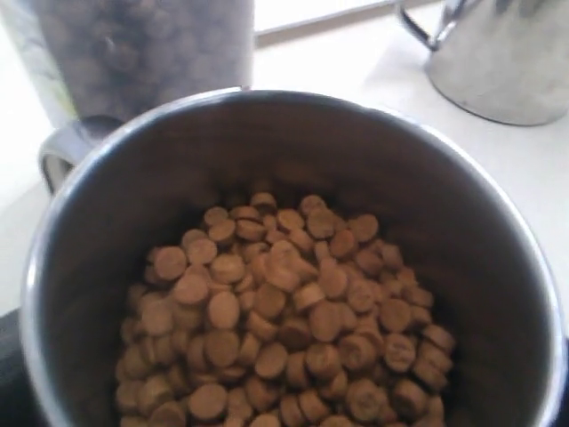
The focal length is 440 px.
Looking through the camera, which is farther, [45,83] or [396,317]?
[45,83]

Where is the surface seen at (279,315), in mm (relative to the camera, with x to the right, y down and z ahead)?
(-1, 22, 78)

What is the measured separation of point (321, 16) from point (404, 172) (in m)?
0.200

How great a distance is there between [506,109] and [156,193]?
0.595 feet

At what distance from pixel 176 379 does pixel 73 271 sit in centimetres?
2.4

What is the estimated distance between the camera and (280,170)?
101 mm

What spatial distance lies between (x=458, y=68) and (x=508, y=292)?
0.166 metres

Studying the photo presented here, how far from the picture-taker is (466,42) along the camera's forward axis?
0.201m

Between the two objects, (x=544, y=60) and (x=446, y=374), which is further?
(x=544, y=60)

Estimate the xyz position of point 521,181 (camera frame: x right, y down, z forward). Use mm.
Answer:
(102, -5, 190)

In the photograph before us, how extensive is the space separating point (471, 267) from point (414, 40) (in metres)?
0.209

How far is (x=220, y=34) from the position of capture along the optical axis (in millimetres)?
110

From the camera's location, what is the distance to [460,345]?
7.7 cm

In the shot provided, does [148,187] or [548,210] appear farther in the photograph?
[548,210]

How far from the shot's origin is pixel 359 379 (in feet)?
0.239

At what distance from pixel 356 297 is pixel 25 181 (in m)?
0.140

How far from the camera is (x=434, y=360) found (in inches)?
2.78

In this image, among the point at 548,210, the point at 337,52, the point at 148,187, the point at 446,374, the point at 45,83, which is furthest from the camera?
the point at 337,52

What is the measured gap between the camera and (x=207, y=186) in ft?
0.324

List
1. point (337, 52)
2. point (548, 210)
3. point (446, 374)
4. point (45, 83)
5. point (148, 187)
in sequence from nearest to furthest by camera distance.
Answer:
point (446, 374) < point (148, 187) < point (45, 83) < point (548, 210) < point (337, 52)

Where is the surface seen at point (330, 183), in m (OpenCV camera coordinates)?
(0.011, -0.002, 0.101)

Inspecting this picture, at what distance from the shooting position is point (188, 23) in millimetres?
101

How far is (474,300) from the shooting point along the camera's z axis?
3.06 inches
